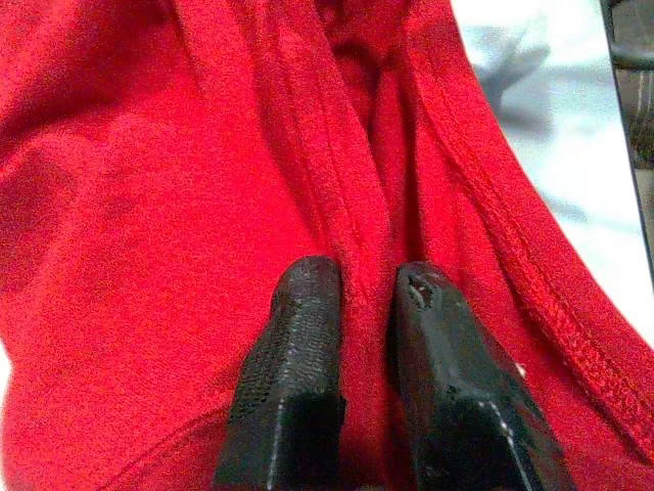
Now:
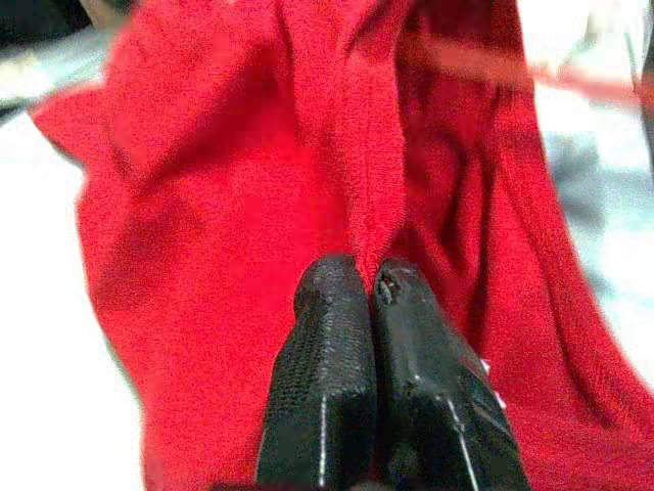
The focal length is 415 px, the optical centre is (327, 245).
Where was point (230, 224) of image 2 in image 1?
[84, 194]
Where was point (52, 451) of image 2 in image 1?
out of view
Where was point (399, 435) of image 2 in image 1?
on the gripper
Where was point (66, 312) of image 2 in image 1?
out of view
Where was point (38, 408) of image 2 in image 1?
out of view
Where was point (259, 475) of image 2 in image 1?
on the gripper
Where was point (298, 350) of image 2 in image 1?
on the gripper
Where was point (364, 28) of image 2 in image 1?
out of view
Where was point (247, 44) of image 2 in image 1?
out of view
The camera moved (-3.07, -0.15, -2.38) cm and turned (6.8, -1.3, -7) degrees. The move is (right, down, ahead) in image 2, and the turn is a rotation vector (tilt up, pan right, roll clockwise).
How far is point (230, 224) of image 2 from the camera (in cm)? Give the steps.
In image 1: (84, 194)
Lens distortion: small
Corrected for the turn = (84, 194) rotated by (-6.8, 1.3, 7) degrees = (104, 216)
Shift in x = 104 − 230 = -126 px
Pixels from centre = 104 − 327 = -223 px
Depth = (focal length × move right − pixels from centre × move ahead) / shift = (415 × (-3.07) − (-223) × (-2.38)) / (-126) = (-1274.05 − 530.74) / (-126) = -1804.79 / (-126) = 14.3 cm
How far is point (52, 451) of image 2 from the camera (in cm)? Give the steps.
In image 1: out of view, so can't triangulate
Depth by eye ≈ 15.1 cm
